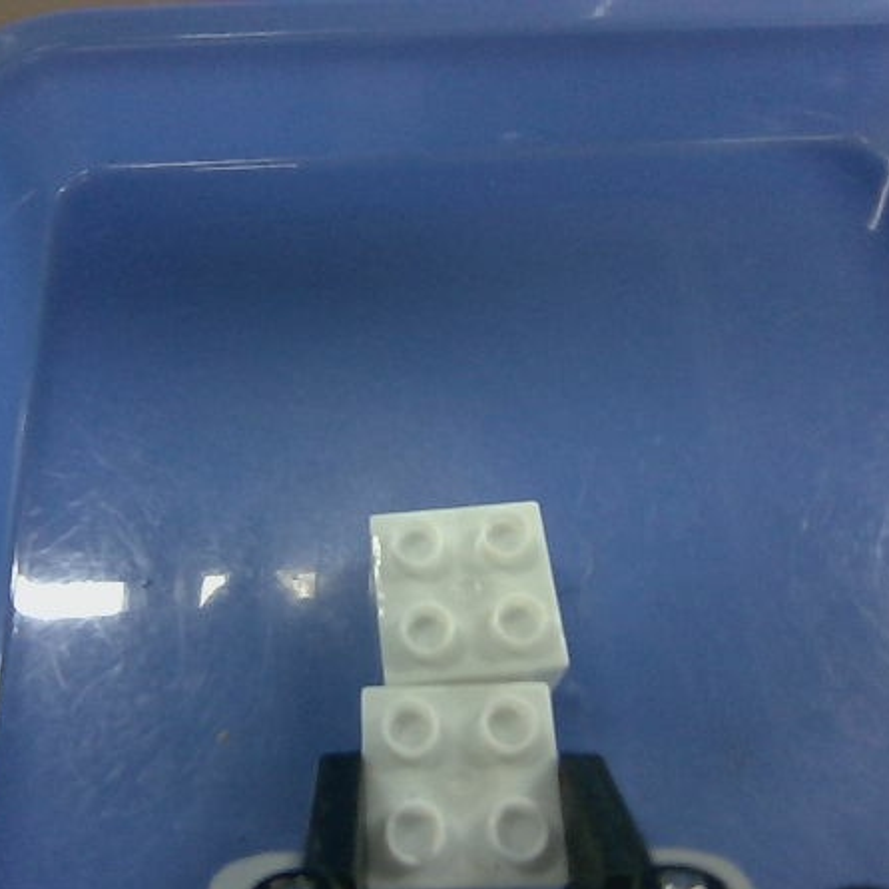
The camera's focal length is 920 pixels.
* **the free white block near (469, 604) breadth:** 3 cm
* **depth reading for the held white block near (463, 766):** 15 cm
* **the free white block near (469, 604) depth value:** 16 cm
